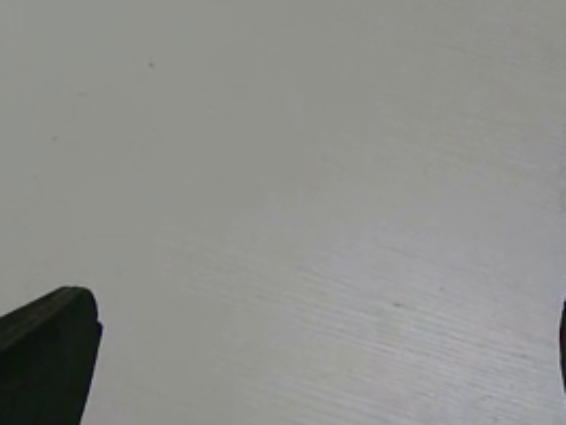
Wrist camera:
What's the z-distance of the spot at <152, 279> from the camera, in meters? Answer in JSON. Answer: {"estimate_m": 0.444}
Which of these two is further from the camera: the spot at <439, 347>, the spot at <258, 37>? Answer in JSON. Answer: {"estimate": "spot at <258, 37>"}
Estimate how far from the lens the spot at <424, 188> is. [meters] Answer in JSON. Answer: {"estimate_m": 0.459}
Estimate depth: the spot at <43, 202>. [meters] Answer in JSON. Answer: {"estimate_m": 0.466}
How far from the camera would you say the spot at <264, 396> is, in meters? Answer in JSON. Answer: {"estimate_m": 0.416}
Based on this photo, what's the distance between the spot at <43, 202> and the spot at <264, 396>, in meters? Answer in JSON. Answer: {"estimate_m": 0.162}
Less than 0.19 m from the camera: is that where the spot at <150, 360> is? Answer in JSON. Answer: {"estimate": false}
